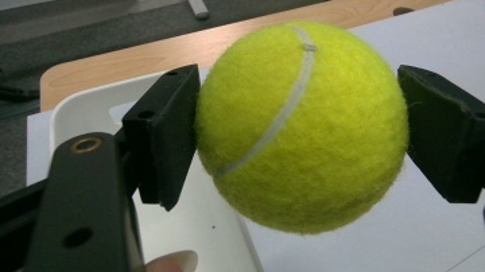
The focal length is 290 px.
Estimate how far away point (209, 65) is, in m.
0.401
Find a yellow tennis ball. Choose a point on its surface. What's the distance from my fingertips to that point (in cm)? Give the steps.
Where the fingertips would meet: pixel (291, 97), depth ≈ 10.8 cm
Yellow tennis ball: pixel (301, 119), depth ≈ 6.2 cm
Ahead = object depth - fingertip depth = 6.2 - 10.8 = -4.6 cm
Right of the fingertips ≈ 0.0 cm
Down from the fingertips ≈ 0.6 cm
Straight-line distance = √(ahead² + right² + down²) = √((-4.6)² + 0.0² + 0.6²) = 4.6 cm
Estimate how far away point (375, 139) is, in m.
0.068
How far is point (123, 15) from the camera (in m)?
1.509
